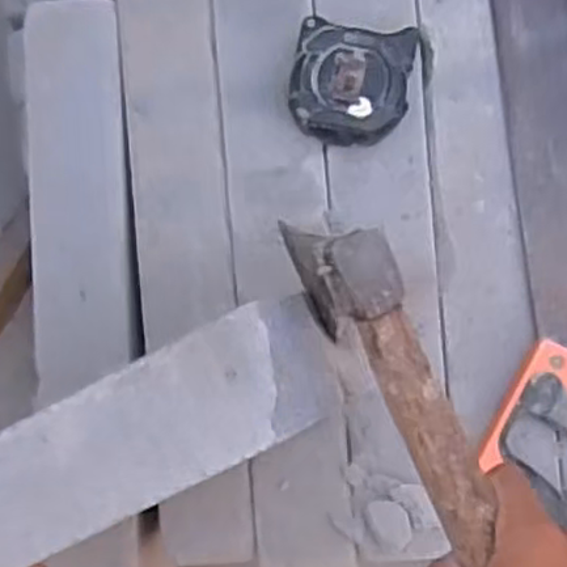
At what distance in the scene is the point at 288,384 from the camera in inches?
18.26

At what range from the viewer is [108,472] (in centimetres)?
44.1

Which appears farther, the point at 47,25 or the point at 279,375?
the point at 47,25

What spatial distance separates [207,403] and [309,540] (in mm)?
238

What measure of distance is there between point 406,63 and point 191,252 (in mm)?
201

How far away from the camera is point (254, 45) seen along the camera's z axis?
2.179 ft

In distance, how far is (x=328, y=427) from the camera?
25.04 inches

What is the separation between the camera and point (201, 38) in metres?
0.666

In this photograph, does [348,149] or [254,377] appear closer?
[254,377]

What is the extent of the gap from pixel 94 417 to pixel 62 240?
0.245 m

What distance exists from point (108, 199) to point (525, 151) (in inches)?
12.07

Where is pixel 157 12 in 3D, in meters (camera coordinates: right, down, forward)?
(-0.095, -0.200, 0.668)

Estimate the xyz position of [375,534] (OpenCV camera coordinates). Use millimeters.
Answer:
(68, 187, 625)

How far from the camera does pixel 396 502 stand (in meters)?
0.625

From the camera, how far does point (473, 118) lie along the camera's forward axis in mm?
653

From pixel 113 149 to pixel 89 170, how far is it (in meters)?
0.024

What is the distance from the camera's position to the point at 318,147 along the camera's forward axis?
0.658 metres

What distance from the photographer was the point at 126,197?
66.5 centimetres

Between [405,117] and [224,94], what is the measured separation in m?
0.134

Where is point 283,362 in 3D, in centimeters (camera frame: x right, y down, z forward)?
(0.0, 4.3, 46.3)

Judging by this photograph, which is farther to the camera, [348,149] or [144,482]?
[348,149]
